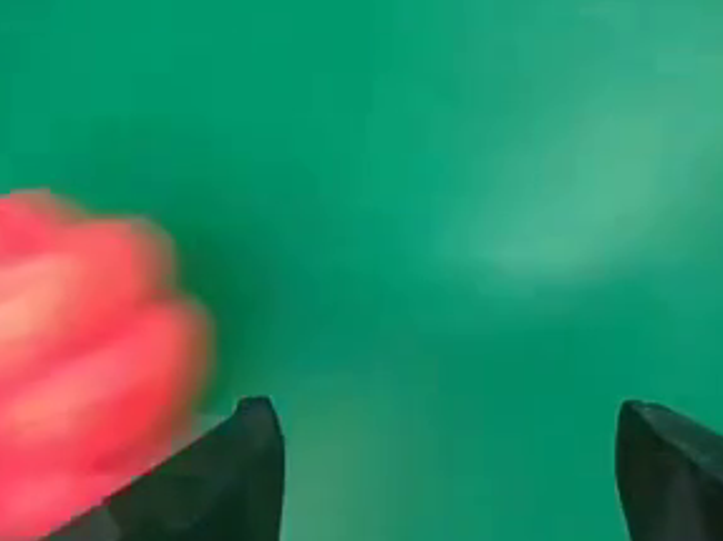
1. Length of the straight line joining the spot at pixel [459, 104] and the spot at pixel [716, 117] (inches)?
2.8 inches
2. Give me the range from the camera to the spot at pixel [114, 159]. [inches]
9.0 inches
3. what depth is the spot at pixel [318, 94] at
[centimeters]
22.7 centimeters
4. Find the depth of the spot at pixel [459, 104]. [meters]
0.225 meters
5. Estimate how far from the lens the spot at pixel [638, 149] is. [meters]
0.224 meters
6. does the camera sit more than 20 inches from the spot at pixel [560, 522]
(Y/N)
N
